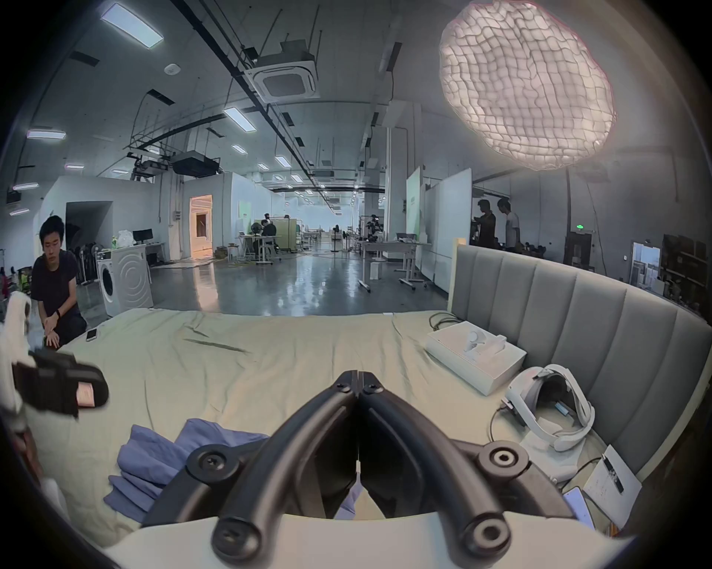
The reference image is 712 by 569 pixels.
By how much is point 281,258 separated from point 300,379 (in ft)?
19.492

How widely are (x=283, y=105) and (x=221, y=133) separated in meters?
2.333

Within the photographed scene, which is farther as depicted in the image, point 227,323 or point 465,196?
point 465,196

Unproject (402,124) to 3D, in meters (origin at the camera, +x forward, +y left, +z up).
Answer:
(5.062, -1.402, 4.809)

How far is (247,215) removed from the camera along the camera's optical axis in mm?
6717

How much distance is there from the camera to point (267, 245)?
18.729ft

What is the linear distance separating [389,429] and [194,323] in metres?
1.067

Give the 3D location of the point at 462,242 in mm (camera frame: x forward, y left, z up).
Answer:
(969, -540, 214)

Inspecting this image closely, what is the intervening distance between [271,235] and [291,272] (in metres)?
2.502

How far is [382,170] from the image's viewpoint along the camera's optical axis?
6.901 m

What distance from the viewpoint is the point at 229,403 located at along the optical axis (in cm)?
40.5

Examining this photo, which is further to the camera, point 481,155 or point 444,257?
point 481,155

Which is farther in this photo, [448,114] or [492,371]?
[448,114]

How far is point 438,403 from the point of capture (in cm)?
44.5

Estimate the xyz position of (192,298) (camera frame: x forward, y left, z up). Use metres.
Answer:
(2.620, 2.506, -0.203)

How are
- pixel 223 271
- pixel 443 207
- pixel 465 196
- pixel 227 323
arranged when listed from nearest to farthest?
pixel 227 323
pixel 465 196
pixel 443 207
pixel 223 271

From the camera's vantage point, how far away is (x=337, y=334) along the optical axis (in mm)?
813

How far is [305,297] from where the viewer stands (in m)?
2.873

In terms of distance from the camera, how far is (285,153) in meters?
6.450

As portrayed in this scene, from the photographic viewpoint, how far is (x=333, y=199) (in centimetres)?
688.2

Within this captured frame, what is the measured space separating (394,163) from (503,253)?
19.284 feet

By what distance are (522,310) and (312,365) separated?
2.291ft

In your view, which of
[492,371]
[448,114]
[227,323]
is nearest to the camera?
[492,371]
